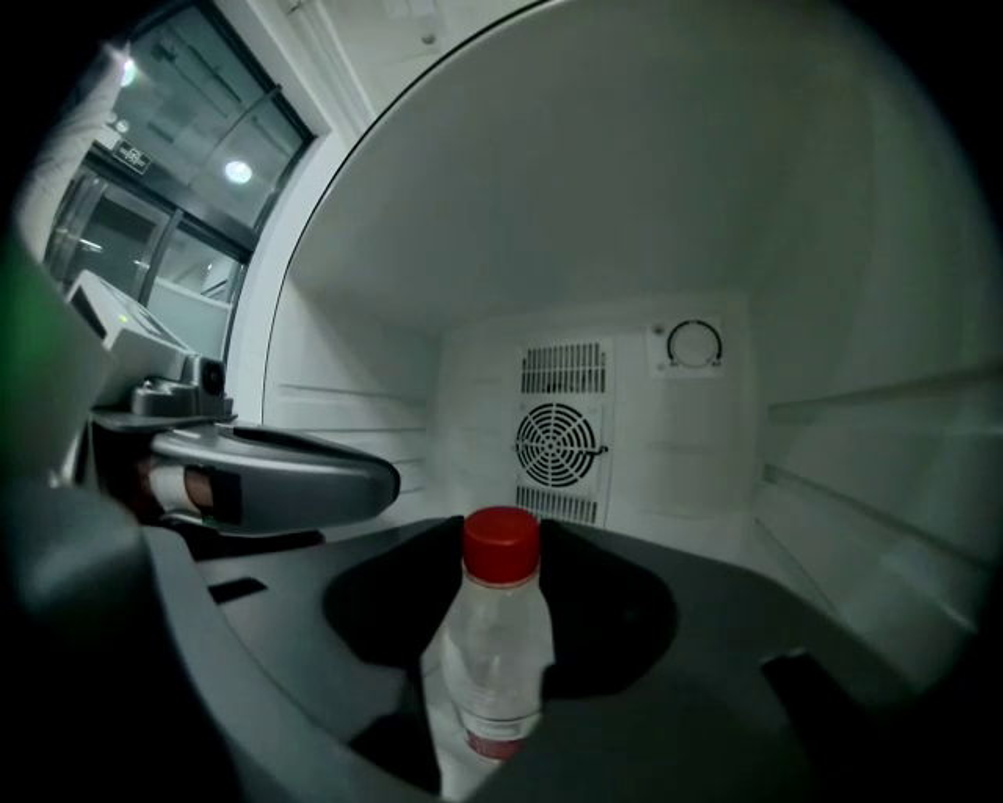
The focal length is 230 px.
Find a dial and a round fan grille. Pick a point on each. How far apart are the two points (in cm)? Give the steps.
Dial: pixel (693, 344), depth ≈ 16.3 cm
Round fan grille: pixel (560, 441), depth ≈ 21.5 cm
Difference in the image plane ≈ 13.5 cm
Depth difference = 21.5 − 16.3 = 5.2 cm
Distance = √(difference in the image plane² + depth difference²) = √(13.5² + 5.2²) = 14.5 cm
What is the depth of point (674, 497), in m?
0.165
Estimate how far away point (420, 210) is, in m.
0.111
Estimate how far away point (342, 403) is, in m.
0.217
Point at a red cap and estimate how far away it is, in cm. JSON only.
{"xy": [499, 541], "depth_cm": 8.1}
